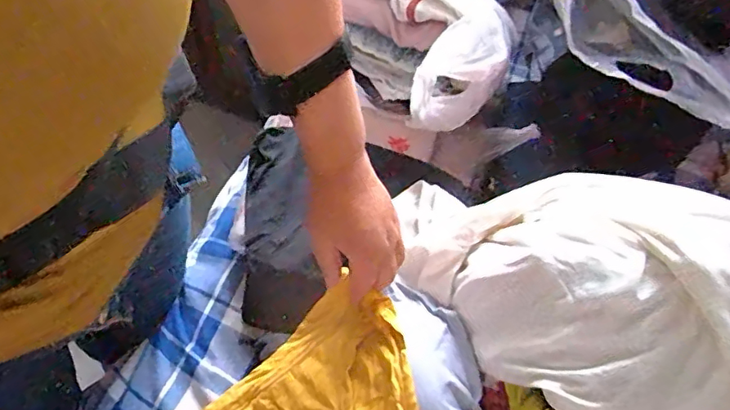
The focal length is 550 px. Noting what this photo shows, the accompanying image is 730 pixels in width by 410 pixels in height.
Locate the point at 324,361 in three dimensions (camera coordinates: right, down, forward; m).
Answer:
(-0.038, 0.146, 0.505)

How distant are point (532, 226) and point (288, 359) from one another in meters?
0.26

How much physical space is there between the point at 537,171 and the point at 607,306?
1.012 feet

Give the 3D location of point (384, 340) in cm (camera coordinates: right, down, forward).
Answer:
(1.6, 12.2, 48.9)

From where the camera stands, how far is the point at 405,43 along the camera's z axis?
70.8 cm

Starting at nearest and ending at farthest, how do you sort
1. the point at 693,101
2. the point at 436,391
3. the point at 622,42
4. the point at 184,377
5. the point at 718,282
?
the point at 718,282 < the point at 436,391 < the point at 184,377 < the point at 693,101 < the point at 622,42

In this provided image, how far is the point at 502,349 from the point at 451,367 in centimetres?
5.4

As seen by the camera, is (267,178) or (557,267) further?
(267,178)

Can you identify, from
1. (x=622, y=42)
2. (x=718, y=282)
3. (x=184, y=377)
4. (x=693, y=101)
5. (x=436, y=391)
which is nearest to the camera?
(x=718, y=282)

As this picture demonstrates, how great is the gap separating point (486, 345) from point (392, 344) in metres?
0.09

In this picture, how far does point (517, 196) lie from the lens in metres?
0.56

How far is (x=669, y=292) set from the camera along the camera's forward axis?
0.43 metres

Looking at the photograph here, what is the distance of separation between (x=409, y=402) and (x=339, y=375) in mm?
67

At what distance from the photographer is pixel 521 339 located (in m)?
0.47

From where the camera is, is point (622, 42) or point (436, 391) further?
point (622, 42)

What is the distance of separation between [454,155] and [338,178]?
0.35 meters

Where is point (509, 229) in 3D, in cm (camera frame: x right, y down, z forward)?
(13.2, 2.3, 52.3)

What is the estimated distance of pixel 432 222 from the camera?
2.005 ft

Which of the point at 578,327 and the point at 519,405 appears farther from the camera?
the point at 519,405

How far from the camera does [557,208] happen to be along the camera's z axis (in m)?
0.52

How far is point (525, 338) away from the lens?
1.527 feet

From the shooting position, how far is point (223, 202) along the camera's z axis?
72.8cm

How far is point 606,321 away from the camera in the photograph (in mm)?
440
